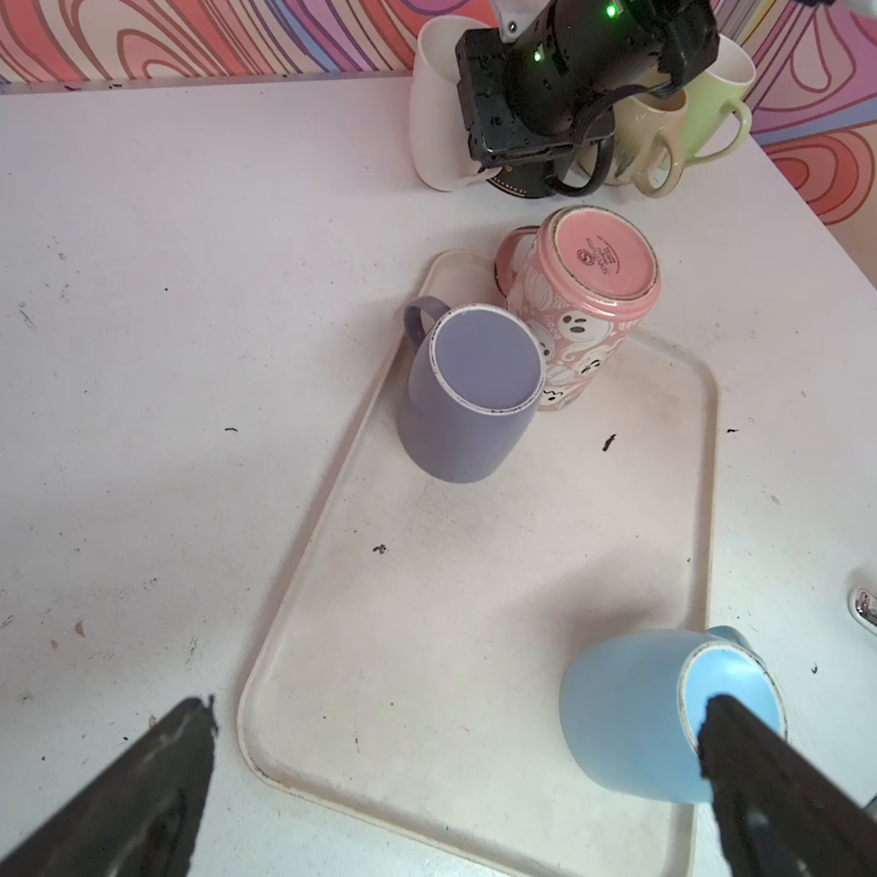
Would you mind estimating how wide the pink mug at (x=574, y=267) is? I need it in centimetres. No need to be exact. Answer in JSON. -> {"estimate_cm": 9}
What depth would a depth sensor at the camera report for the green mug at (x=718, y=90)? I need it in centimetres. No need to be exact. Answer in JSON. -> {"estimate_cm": 50}
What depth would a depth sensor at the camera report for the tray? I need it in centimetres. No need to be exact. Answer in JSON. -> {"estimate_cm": 33}
